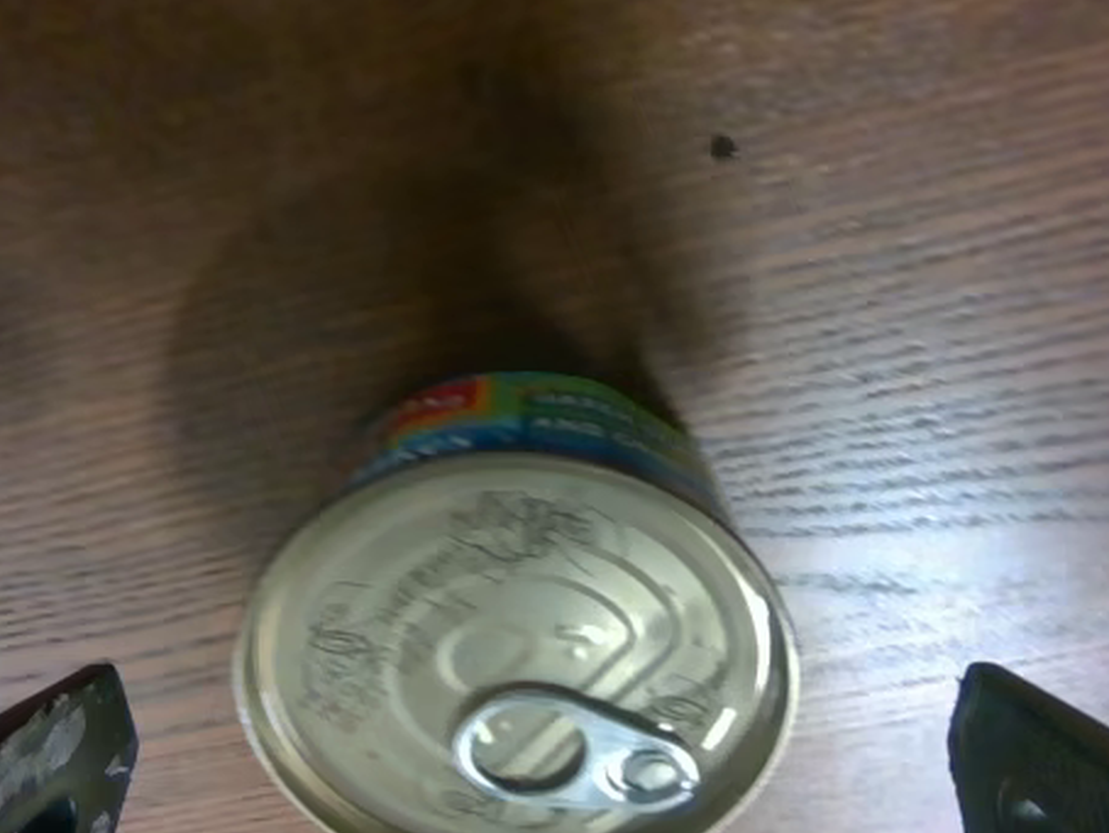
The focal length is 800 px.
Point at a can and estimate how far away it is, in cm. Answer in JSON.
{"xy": [519, 663], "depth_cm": 10.7}
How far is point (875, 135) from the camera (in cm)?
11.1
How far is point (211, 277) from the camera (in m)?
0.119
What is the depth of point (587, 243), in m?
0.117
